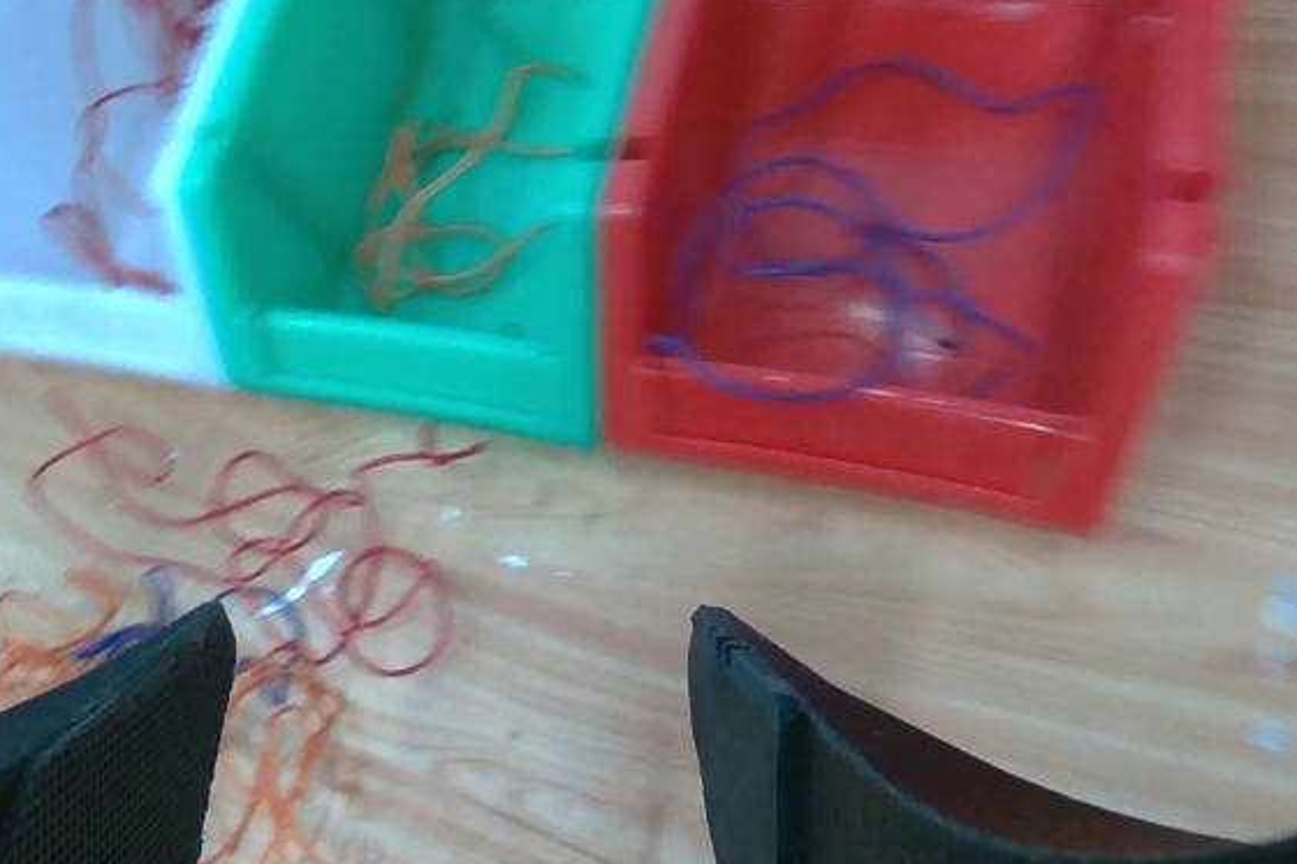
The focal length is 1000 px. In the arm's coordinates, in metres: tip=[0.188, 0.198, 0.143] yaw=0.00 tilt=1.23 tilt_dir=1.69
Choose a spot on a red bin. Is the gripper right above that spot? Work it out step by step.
Red bin: at (992, 429)
Going straight down, the gripper lands at: (638, 736)
Offset right in the image ≈ 0.092 m
Offset up in the image ≈ 0.059 m
Image right, in the arm's axes = (cos(yaw), sin(yaw)) = (cos(0.00), sin(0.00)) = (1.000, 0.000)
Image up, in the arm's axes = (-sin(yaw), cos(yaw)) = (0.000, 1.000)
Move = offset right × image right + offset up × image up = 0.092 × (1.000, 0.000) + 0.059 × (0.000, 1.000) = (0.092, 0.059) m
Target = tip + move = (0.188, 0.198) + (0.092, 0.059) = (0.280, 0.257) m
Length of the move = √(0.092² + 0.059²) = 0.109 m
Lined up (within 0.02 m)? 0.109 ≥ 0.02, so no
